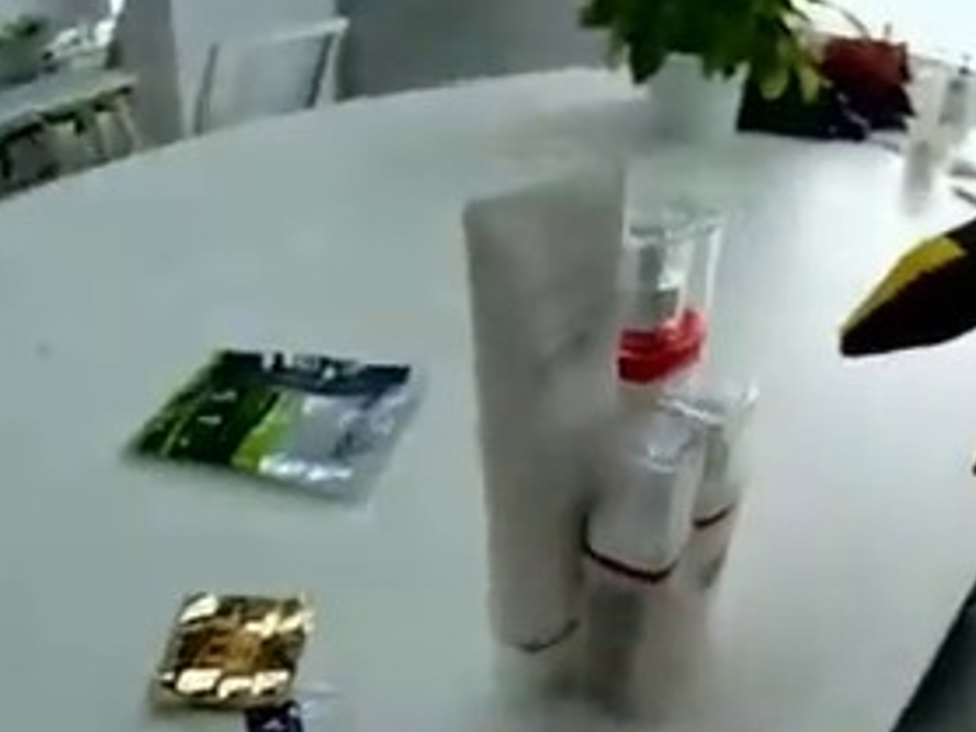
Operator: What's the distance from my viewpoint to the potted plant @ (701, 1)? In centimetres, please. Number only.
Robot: 84.3
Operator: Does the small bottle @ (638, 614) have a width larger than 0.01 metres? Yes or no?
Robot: yes
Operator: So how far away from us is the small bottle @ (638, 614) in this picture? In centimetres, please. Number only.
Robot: 22.4
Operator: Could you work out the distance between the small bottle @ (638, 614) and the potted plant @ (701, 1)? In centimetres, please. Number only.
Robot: 90.1
